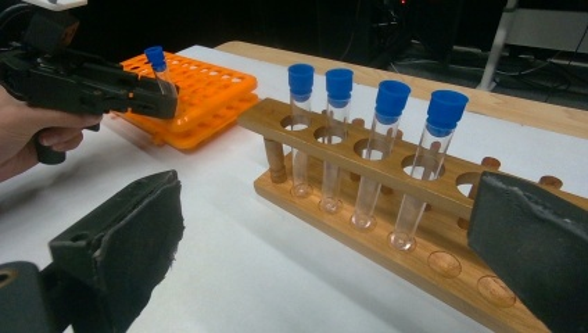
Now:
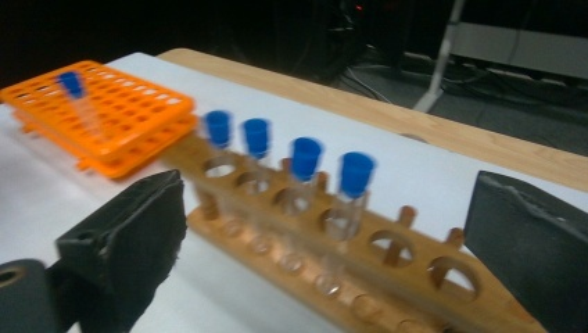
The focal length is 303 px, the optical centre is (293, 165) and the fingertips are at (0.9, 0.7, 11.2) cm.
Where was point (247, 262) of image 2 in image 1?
[317, 221]
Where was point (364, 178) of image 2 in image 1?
[456, 112]
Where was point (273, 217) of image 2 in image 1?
[354, 163]
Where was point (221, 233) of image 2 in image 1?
[290, 195]
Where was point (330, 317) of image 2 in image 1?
[405, 270]
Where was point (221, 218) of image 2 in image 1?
[290, 181]
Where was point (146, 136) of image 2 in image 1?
[213, 111]
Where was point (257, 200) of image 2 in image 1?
[337, 149]
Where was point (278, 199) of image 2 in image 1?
[356, 149]
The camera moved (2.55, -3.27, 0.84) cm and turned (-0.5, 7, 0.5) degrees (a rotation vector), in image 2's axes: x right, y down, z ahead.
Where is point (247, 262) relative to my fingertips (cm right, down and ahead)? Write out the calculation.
Match in image 1: (317, 221)
Lens distortion: small
Without the rotation = (317, 221) rotated by (0.5, -7, -0.5) degrees = (280, 218)
Shift in y = 218 - 262 = -44 px
Pixels from centre = 218 - 165 = 53 px
Depth = (focal length * move down - pixels from centre * move ahead) / shift = (303 * (-3.27) - 53 * 0.84) / (-44) = (-990.81 - 44.52) / (-44) = -1035.33 / (-44) = 23.5 cm
Right of the camera = (x - centre x) * depth / focal length = (247 - 293) * 23.5 / 303 = -3.6 cm
Down from the camera = (y - centre y) * depth / focal length = (262 - 165) * 23.5 / 303 = 7.5 cm
Offset = (right, down, depth) - fingertips = (-3.6, 7.5, 23.5) - (0.9, 0.7, 11.2) = (-4.5, 6.8, 12.3) cm
Would the fingertips close on that exact spot? no
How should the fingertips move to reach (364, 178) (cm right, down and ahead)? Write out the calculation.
Match in image 1: (456, 112)
Lens distortion: small
Without the rotation = (456, 112) rotated by (0.5, -7, -0.5) degrees = (411, 111)
Shift in y = 111 - 178 = -67 px
Pixels from centre = 111 - 165 = -54 px
Depth = (focal length * move down - pixels from centre * move ahead) / shift = (303 * (-3.27) - (-54) * 0.84) / (-67) = (-990.81 - (-45.36)) / (-67) = -945.45 / (-67) = 14.1 cm
Right of the camera = (x - centre x) * depth / focal length = (364 - 293) * 14.1 / 303 = 3.3 cm
Down from the camera = (y - centre y) * depth / focal length = (178 - 165) * 14.1 / 303 = 0.6 cm
Offset = (right, down, depth) - fingertips = (3.3, 0.6, 14.1) - (0.9, 0.7, 11.2) = (2.4, -0.1, 2.9) cm
Would the fingertips close on that exact spot? no
